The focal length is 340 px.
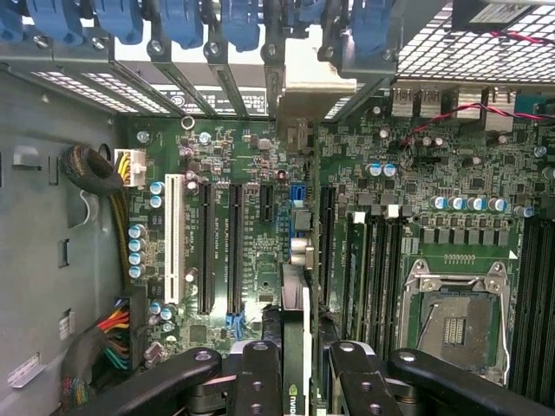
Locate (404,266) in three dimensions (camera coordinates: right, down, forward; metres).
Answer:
(0.089, 0.038, 0.237)

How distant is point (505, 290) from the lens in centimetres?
23.8

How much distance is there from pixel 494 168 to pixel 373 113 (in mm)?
94

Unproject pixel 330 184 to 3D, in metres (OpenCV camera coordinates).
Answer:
(0.037, -0.019, 0.233)

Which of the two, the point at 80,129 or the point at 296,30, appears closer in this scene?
the point at 296,30

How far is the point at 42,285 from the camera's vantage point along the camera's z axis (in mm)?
161

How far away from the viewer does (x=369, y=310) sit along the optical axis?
0.784 ft

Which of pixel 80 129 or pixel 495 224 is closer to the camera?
pixel 80 129

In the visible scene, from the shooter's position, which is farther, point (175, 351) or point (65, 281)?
point (175, 351)

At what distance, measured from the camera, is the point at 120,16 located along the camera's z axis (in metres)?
0.106

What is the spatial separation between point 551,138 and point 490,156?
43mm

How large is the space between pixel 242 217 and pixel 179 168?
5.4cm

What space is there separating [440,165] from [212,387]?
0.677 ft

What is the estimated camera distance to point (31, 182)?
152 millimetres

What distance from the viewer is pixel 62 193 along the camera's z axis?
174 millimetres

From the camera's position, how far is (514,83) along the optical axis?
19.3 cm

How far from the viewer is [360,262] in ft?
0.773

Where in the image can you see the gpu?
(296, 334)
